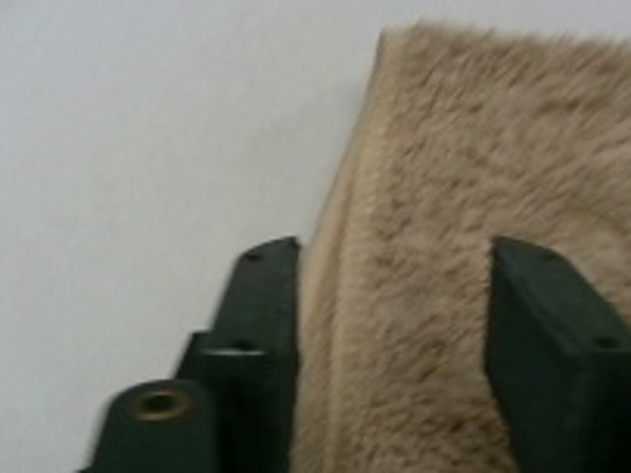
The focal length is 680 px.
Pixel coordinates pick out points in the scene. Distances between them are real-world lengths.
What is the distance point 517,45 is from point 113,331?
13.2cm

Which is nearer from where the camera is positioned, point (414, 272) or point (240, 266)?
point (240, 266)

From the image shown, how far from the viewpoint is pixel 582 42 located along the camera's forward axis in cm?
18.3

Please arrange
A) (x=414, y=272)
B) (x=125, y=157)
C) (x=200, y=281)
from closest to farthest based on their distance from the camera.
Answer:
(x=414, y=272) < (x=200, y=281) < (x=125, y=157)

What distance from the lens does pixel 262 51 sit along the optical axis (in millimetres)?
224

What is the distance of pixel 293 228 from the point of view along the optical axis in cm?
18.4

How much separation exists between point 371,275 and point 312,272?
0.053ft

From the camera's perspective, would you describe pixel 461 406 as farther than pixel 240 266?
Yes

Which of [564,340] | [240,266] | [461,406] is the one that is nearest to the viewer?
[564,340]

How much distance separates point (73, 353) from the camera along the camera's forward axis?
0.174 metres

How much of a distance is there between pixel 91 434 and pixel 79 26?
153 millimetres

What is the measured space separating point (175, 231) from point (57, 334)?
4.1 centimetres

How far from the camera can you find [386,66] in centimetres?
18.6

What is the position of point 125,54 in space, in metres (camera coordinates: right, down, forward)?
(-0.065, -0.062, 0.235)

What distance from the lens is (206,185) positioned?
0.197 m

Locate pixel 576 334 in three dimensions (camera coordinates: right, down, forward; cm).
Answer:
(2.9, 1.1, 7.4)

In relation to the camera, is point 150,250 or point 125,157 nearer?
point 150,250

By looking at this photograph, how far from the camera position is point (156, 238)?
190 millimetres

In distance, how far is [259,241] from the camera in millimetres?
184

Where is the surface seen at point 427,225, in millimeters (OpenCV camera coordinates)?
(27, -3, 162)

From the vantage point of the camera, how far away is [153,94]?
22.1 cm

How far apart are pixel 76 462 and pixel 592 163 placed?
0.143 metres

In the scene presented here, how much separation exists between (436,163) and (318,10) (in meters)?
0.090
